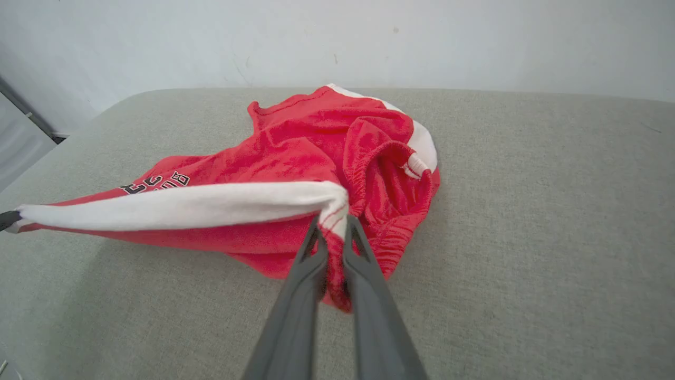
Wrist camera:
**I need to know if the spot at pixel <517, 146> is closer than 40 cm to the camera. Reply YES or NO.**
YES

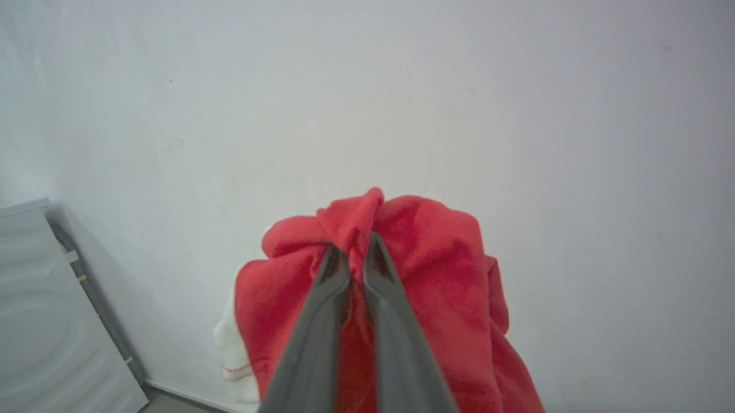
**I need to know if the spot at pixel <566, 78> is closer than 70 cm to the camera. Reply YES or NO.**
YES

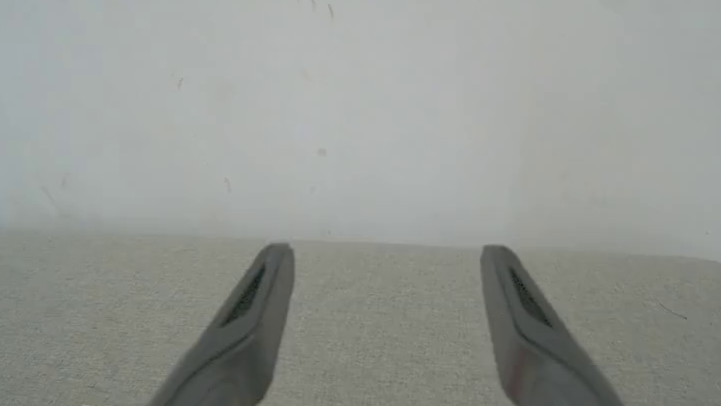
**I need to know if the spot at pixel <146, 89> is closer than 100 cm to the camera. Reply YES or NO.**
YES

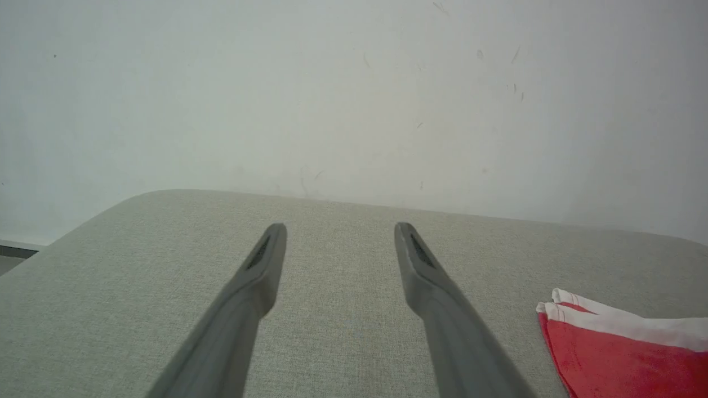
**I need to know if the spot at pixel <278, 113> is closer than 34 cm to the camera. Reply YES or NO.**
NO

